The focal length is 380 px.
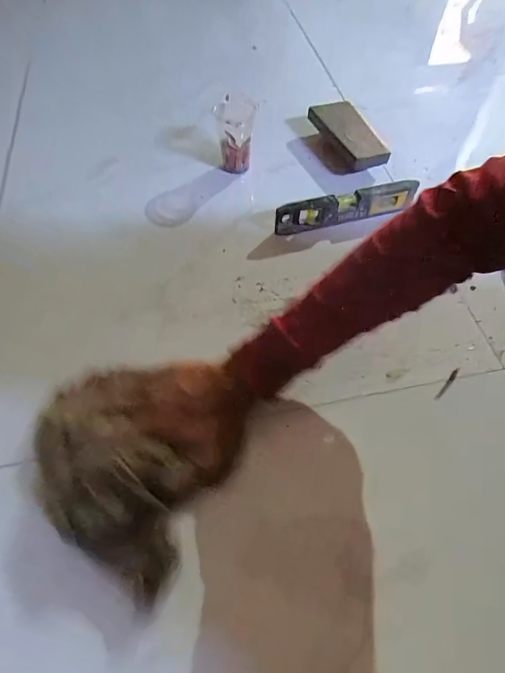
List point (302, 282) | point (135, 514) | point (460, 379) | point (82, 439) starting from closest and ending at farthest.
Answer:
point (135, 514)
point (82, 439)
point (460, 379)
point (302, 282)

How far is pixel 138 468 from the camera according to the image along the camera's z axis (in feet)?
1.074

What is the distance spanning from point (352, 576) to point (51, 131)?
93.8 centimetres

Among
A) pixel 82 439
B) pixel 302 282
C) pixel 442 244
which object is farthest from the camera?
pixel 302 282

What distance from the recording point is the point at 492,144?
97.0cm

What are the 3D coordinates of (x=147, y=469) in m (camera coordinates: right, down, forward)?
(-0.090, 0.114, 0.330)

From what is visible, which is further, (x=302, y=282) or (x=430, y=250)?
(x=302, y=282)

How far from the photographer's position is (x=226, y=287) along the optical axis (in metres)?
0.494

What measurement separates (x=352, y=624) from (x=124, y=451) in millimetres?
241

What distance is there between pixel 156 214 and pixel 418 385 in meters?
0.426

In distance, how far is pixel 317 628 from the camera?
320 mm

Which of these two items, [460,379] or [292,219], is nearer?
[460,379]

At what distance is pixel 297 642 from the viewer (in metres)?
0.314

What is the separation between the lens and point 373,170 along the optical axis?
1.957 feet

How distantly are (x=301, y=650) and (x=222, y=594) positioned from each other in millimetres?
76

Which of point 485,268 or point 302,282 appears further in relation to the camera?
point 302,282

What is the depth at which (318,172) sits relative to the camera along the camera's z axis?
60.9 centimetres

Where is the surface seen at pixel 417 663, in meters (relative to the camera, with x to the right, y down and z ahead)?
(0.134, 0.265, 0.310)

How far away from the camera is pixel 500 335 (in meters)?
0.454

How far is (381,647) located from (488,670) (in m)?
0.088

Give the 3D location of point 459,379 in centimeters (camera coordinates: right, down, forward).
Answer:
(22.9, 4.8, 42.4)

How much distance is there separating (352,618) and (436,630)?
0.232 ft

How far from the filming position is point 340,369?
430 mm
